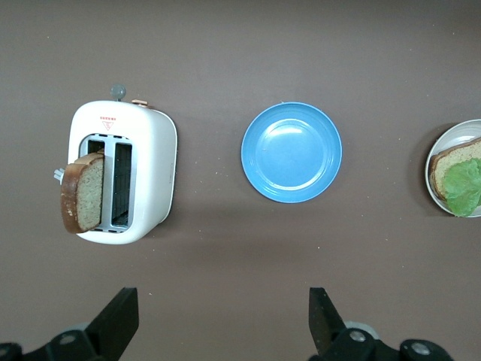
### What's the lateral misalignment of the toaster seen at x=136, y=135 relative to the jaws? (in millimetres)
Left by 149 millimetres.

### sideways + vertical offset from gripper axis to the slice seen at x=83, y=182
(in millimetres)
Left by 202 millimetres / up by 45 millimetres.

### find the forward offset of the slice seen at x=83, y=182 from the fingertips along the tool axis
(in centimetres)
22.4 centimetres.

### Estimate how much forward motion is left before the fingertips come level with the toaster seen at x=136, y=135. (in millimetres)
278 millimetres.

